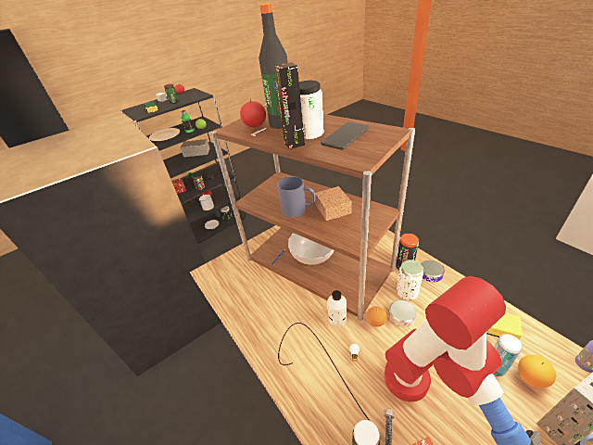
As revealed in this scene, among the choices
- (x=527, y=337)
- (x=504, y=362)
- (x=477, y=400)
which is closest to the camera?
(x=477, y=400)

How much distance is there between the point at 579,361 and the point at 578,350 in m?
0.050

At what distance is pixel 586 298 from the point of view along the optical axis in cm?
180.6

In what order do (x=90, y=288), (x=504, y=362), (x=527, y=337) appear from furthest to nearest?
(x=90, y=288) → (x=527, y=337) → (x=504, y=362)

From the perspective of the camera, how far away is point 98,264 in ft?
4.238

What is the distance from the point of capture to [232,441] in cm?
143.4

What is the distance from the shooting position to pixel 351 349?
94.2cm

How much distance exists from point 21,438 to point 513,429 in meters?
1.826

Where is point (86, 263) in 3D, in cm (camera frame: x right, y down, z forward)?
(-84.4, 16.6, 126.0)

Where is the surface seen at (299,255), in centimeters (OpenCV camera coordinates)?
(1.3, 13.3, 126.2)

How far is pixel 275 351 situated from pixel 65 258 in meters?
0.891

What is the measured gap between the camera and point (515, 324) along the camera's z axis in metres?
0.933

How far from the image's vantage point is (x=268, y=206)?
109.6cm

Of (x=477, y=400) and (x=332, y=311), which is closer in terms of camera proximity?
(x=477, y=400)

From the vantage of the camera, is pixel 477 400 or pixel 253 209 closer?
pixel 477 400

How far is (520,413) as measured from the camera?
79.3 cm

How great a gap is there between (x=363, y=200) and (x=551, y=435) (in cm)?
71.2

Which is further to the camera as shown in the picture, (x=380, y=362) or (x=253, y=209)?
(x=253, y=209)

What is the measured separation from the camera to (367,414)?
825mm

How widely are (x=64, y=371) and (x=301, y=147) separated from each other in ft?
6.410

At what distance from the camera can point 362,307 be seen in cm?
99.3

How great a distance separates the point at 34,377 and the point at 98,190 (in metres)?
1.391

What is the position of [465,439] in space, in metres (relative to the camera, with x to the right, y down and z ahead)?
(0.411, 0.529, 0.762)
